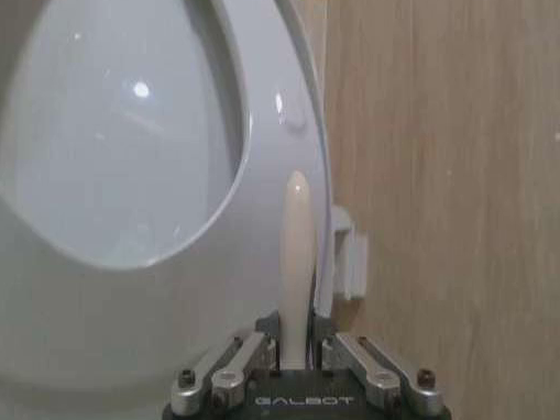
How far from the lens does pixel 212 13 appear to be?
390 millimetres

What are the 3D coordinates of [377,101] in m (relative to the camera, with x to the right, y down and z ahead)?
(0.192, -0.160, 0.705)

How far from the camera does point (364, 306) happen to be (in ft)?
2.13

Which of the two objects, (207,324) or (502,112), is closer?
(207,324)

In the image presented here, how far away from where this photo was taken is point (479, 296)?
477mm

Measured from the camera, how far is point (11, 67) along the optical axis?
11.77 inches

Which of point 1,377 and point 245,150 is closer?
point 1,377

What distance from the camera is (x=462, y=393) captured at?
1.571 ft

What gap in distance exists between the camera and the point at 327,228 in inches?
13.63

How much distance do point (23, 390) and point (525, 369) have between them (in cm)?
50.4

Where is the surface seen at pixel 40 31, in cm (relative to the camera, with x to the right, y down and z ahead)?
(-21.5, -12.0, 32.1)

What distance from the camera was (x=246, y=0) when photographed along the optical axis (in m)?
0.39

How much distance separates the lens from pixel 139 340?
0.27m

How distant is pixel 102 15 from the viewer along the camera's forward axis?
1.166ft

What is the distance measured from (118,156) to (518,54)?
0.52 m

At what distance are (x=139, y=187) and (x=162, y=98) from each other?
3.00 inches

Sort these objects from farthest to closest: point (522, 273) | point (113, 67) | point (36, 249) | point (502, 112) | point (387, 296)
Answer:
point (387, 296)
point (502, 112)
point (522, 273)
point (113, 67)
point (36, 249)

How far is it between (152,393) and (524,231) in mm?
446

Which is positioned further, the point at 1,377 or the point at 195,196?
the point at 195,196

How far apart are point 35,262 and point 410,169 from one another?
0.54 metres

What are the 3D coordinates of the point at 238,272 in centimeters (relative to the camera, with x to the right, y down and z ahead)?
(-3.6, 4.0, 30.2)

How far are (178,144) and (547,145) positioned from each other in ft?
1.45

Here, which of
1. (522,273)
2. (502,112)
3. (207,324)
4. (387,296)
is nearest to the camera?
(207,324)
